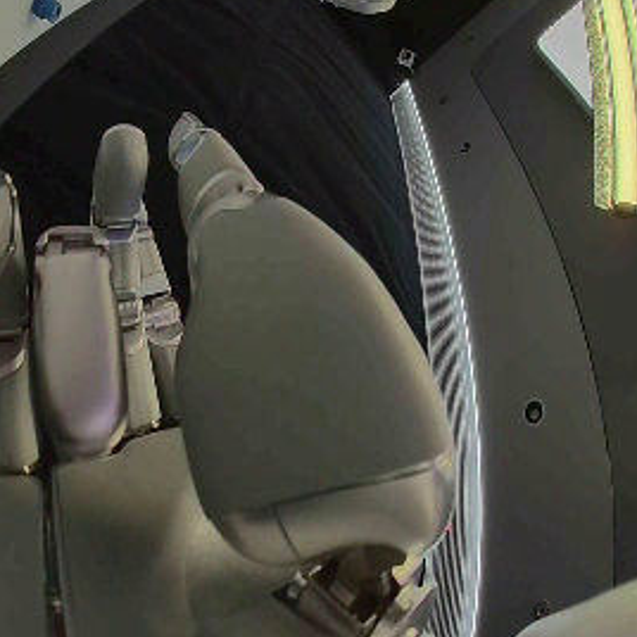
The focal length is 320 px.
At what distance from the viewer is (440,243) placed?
2284 millimetres

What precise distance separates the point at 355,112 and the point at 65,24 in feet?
6.699

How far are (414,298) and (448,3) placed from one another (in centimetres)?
232.2

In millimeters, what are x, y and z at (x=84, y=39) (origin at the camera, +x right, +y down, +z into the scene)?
(-286, -285, 260)

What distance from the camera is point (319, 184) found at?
4.432ft

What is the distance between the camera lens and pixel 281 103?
1.239 meters

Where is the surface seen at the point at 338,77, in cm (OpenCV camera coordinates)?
(20.7, -128.0, 193.9)

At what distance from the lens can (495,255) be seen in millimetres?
1979

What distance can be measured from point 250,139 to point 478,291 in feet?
5.436

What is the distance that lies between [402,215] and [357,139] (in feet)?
1.942

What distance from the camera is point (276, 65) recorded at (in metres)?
1.281

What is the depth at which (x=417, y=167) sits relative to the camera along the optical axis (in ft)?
8.478

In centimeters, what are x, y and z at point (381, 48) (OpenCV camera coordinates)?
(73.8, -199.0, 264.9)

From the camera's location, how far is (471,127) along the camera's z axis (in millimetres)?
2299

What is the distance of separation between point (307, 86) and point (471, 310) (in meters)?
1.463

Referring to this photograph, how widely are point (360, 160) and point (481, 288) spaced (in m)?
1.015

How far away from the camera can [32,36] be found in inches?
5.80

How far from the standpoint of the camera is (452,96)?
248.8 centimetres
